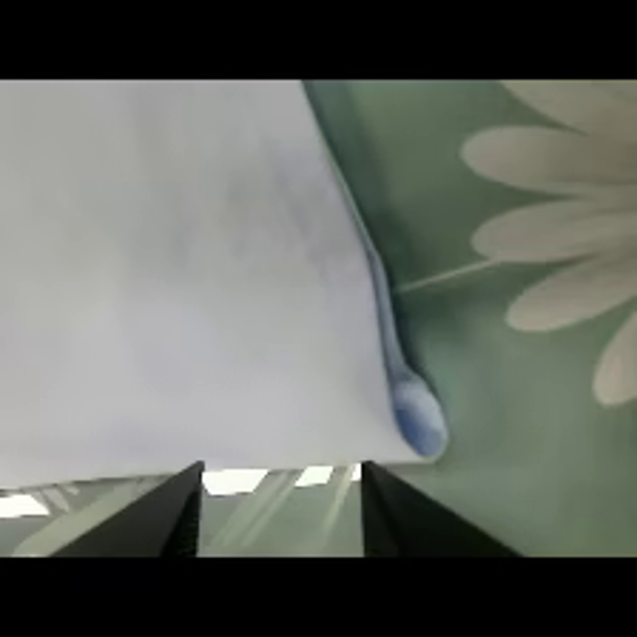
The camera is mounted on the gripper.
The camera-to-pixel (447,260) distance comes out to 18.0 cm.
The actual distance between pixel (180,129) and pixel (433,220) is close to 7.9 cm.
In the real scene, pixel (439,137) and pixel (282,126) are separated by 4.4 cm, point to point.
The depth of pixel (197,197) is 20.4 cm.
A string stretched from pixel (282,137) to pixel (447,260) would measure 5.7 cm.
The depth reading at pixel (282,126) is 18.1 cm.
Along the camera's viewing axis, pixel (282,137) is 18.3 cm out.
